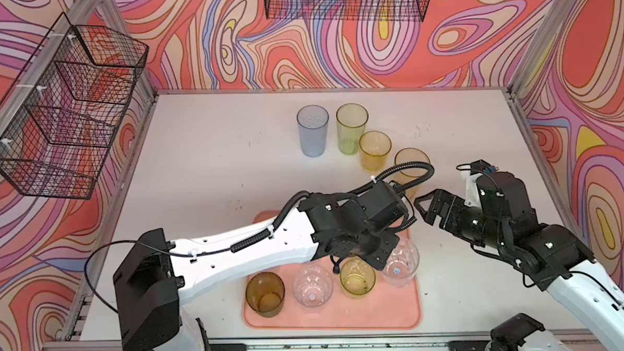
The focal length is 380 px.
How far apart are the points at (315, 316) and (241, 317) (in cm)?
15.6
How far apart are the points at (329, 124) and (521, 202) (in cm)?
52.2
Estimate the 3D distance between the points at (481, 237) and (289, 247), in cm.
34.2
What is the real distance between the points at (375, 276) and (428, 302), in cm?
15.4
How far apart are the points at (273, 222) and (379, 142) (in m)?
0.593
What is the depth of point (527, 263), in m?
0.524
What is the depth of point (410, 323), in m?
0.796
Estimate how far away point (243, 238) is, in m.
0.467
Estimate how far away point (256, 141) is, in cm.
110.2
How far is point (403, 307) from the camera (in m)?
0.817
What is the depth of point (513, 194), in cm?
56.3
